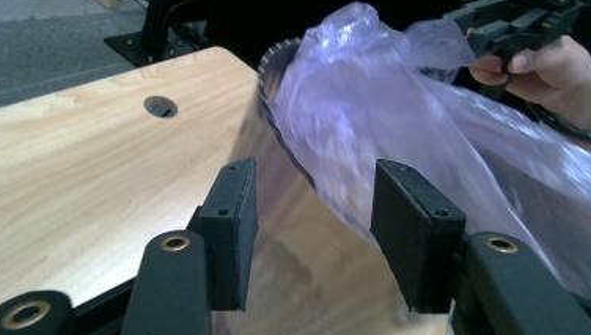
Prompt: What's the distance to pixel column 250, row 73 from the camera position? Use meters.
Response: 0.682 meters

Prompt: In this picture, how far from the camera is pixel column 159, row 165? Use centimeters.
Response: 43.2 centimeters

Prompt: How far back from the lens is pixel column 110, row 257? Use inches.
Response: 13.0 inches

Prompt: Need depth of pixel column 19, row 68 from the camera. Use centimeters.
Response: 124.1 centimeters

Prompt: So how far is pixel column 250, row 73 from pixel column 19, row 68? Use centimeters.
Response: 111.2 centimeters

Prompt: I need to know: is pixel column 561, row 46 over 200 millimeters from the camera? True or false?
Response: true

